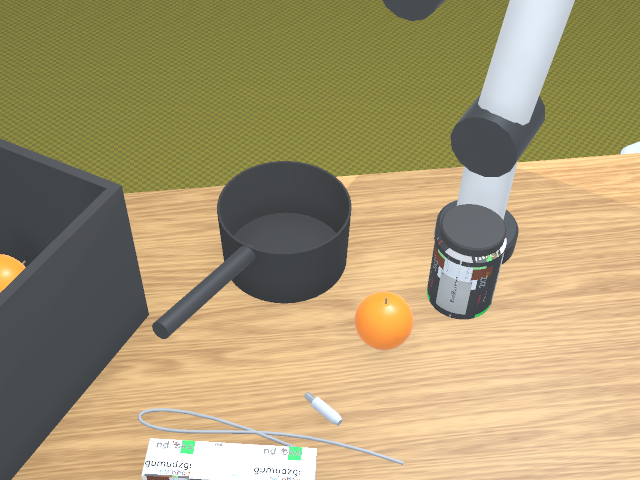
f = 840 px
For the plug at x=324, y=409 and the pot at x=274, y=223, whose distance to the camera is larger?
I'd go with the pot.
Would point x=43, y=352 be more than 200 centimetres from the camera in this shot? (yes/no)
No.
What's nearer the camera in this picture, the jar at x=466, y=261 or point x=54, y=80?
The jar at x=466, y=261 is closer to the camera.
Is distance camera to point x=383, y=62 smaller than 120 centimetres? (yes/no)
No.
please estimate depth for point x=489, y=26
Roughly 308.8 centimetres.
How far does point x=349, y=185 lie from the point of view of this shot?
It's 122.4 centimetres away.
